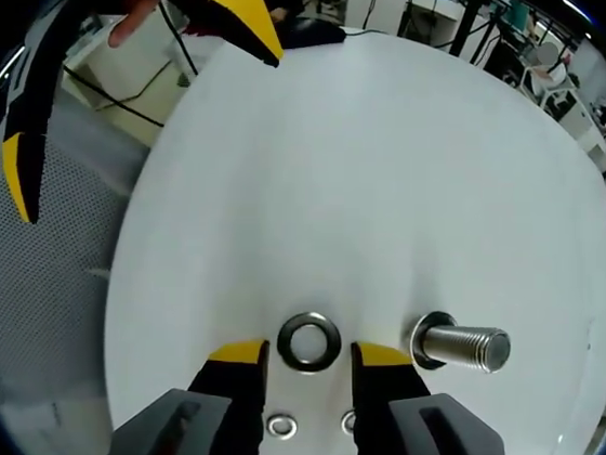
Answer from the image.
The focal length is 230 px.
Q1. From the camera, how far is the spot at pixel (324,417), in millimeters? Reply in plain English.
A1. Measured from the camera, the spot at pixel (324,417) is 98 mm away.

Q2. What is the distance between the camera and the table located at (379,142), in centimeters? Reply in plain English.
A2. The table located at (379,142) lies at roughly 16.2 cm from the camera.

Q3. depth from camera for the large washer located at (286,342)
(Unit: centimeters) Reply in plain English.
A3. The large washer located at (286,342) appears at a camera distance of 11.5 cm.

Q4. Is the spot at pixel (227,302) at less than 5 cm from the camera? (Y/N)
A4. N.

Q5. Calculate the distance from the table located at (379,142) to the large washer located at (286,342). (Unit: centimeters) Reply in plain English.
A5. Going straight from the table located at (379,142) to the large washer located at (286,342) covers 15.3 cm.

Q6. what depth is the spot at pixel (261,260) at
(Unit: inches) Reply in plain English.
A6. Measured from the camera, the spot at pixel (261,260) is 5.2 in away.

